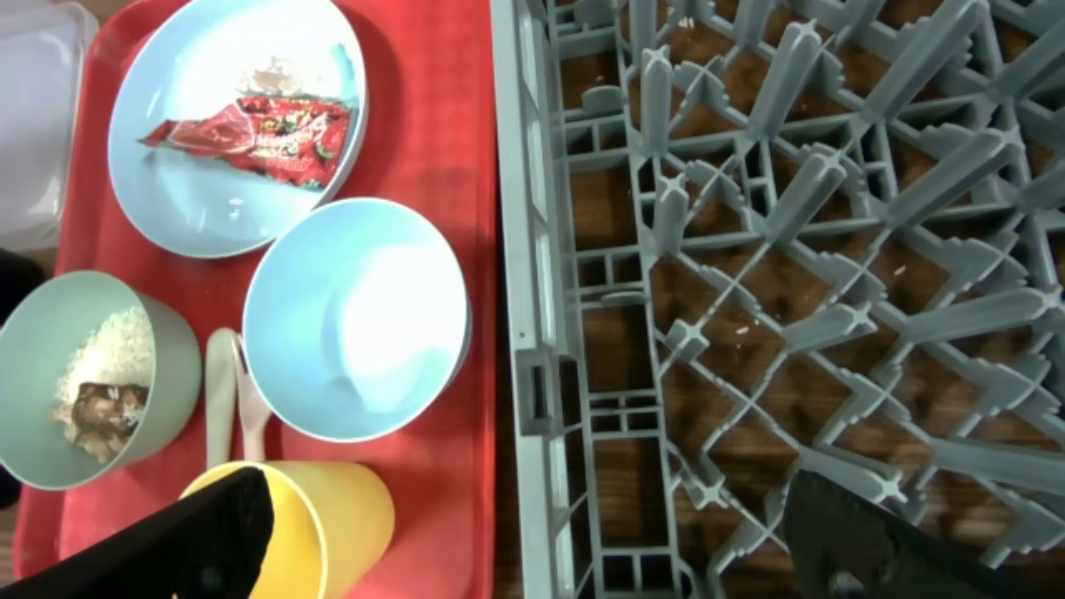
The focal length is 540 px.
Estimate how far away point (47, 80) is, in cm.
39.5
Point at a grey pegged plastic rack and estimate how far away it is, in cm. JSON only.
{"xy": [995, 113], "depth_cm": 24.7}
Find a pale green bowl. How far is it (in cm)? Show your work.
Location: (64, 310)
Opposite edges: (100, 273), (100, 475)
Span in the image = 475 - 273 = 202 px
True span ≈ 11.7 cm
Depth = focal length · true span / span in the image = 540 · 11.7 / 202 = 31.3 cm
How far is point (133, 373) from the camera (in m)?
0.32
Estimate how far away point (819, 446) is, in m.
0.25
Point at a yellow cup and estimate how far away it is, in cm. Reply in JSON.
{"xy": [335, 513], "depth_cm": 22.5}
